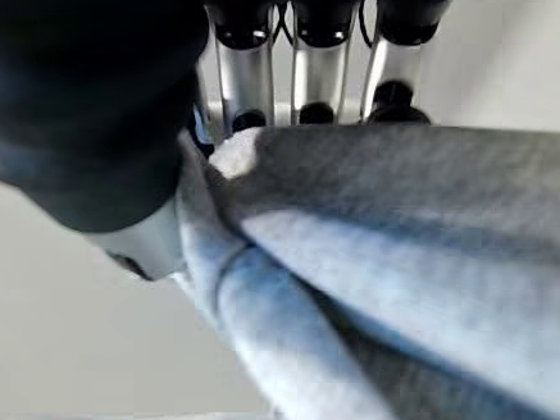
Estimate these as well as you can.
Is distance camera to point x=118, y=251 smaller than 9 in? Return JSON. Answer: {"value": true}
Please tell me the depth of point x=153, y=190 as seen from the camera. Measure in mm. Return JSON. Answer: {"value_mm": 92}
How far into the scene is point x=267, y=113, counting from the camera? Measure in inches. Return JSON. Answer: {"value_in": 5.7}
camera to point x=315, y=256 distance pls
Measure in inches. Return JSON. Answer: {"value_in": 3.6}
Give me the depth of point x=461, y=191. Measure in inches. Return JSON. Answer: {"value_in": 3.6}
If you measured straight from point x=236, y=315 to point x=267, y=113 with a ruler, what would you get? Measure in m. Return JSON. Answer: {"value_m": 0.079}
